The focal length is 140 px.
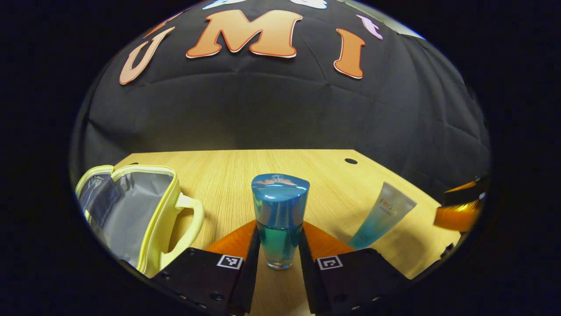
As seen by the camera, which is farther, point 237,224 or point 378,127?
point 378,127

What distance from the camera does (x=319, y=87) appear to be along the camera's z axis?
0.449 metres

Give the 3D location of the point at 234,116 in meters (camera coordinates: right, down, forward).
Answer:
(-0.160, -0.176, 0.451)

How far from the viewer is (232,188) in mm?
312

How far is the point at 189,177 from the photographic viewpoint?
32.9cm

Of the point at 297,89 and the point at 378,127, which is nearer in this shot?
the point at 297,89

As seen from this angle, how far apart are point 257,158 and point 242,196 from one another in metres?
0.209

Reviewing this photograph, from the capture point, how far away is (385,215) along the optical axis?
0.361ft

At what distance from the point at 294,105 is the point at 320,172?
289mm

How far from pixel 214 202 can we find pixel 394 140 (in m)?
1.081

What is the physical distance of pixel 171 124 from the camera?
0.398m

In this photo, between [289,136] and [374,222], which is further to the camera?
[289,136]

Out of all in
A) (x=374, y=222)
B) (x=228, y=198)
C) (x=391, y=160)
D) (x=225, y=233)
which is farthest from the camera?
(x=391, y=160)

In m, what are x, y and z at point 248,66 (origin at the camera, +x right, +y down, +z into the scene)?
(-0.104, -0.351, 0.357)

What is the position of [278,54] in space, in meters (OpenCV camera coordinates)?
(-0.006, -0.399, 0.338)

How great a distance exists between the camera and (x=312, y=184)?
0.357 meters

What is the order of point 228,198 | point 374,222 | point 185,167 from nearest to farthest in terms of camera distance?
1. point 374,222
2. point 228,198
3. point 185,167

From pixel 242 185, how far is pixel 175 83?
0.455m

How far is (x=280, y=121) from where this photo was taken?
1.649 ft

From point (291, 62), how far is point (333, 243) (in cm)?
53.3

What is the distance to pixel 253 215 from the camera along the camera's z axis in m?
0.245

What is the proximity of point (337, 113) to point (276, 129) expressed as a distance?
0.277m

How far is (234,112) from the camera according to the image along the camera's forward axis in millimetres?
442
